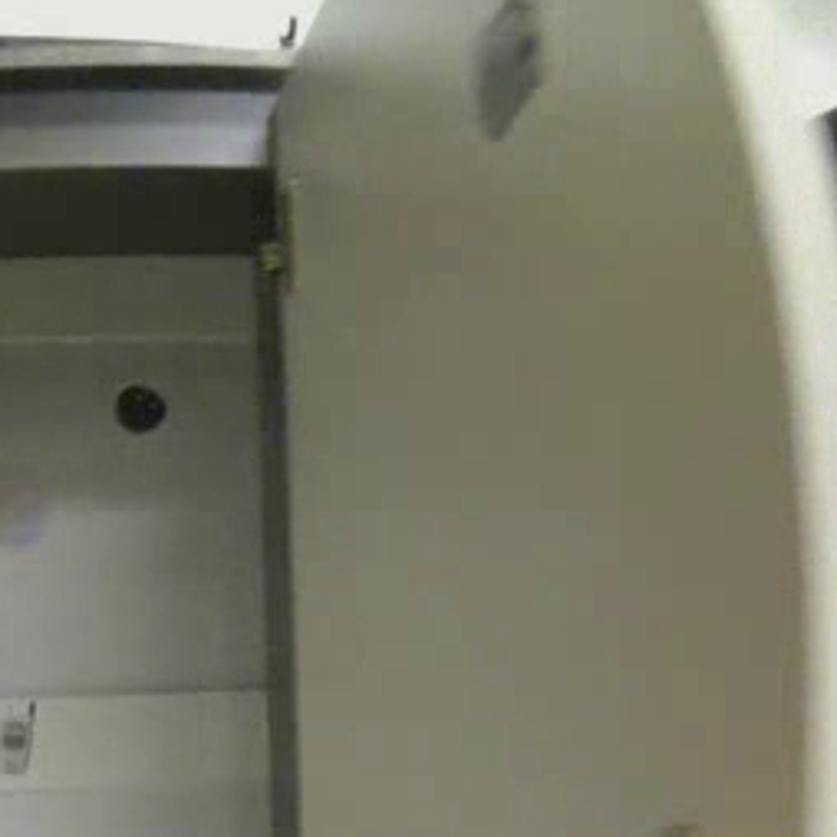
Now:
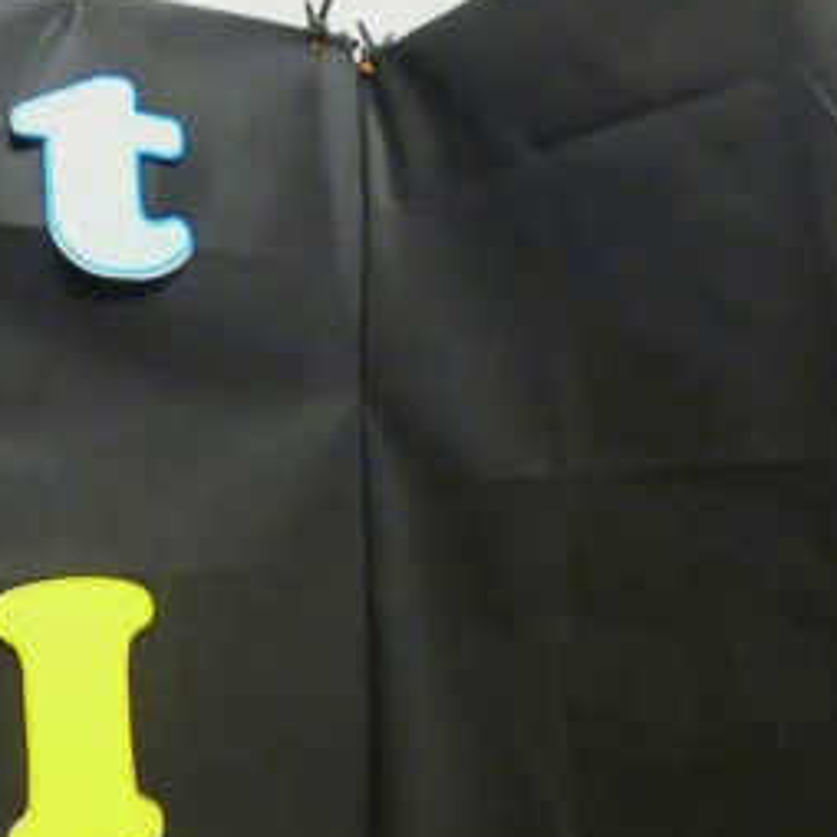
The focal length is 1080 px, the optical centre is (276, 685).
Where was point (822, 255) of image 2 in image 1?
out of view
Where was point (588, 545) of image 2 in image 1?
out of view
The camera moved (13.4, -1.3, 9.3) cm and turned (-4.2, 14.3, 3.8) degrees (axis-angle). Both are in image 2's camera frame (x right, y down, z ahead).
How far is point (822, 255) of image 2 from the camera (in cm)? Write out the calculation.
Same point in image 1: out of view, so can't triangulate
Estimated depth: about 64.7 cm
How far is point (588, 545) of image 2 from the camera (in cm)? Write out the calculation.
Same point in image 1: out of view, so can't triangulate
Estimated depth: about 88.8 cm
